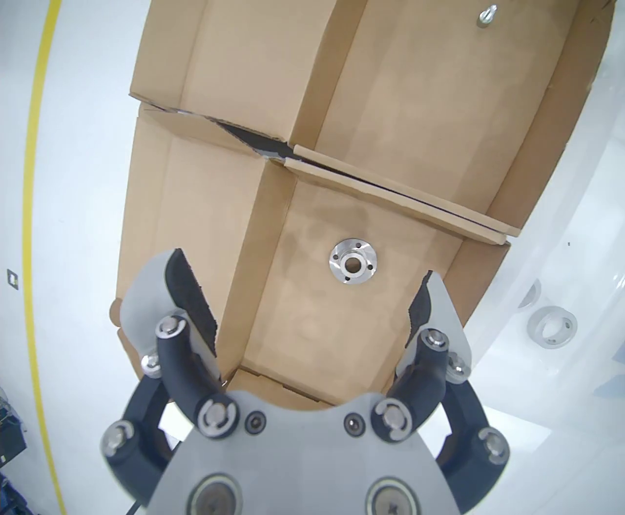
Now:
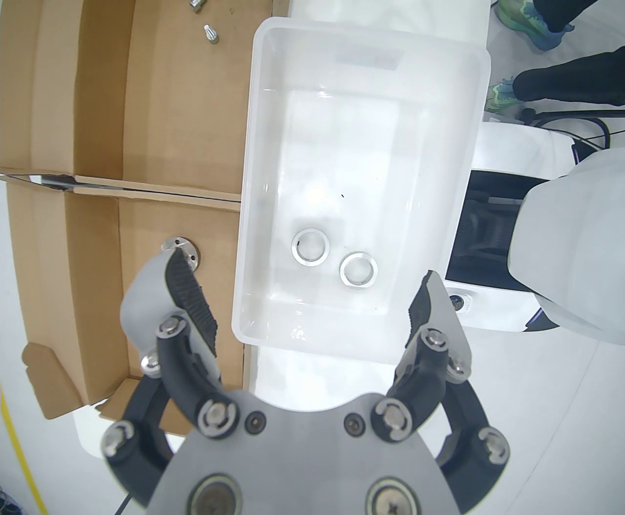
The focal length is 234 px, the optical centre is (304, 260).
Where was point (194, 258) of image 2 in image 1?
[371, 267]
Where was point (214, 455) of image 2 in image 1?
on the gripper
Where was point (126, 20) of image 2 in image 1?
out of view
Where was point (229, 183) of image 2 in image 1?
[444, 190]
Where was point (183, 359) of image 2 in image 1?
on the gripper
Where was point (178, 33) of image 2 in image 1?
[440, 0]
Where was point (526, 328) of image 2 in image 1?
[595, 396]
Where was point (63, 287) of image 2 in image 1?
[222, 264]
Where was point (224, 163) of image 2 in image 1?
[447, 167]
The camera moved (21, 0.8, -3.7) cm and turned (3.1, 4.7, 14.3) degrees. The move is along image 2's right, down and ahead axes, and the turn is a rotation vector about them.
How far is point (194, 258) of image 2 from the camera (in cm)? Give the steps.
In image 1: (371, 267)
Lens distortion: small
With the camera's turn undone = (371, 267) rotated by (-3.1, -4.7, -14.3) degrees = (352, 265)
Parallax in x = 352 - 194 = 158 px
Pixels from centre = 352 - 304 = 48 px
Depth = (focal length * move right - pixels from centre * move ahead) / parallax = (234 * 21 - 48 * (-3.7)) / 158 = (4914 - (-177.6)) / 158 = 5091.6 / 158 = 32.2 cm
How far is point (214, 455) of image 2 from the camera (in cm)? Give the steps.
In image 1: it moves with the camera, so can't triangulate
Estimated depth ~ 5.3 cm
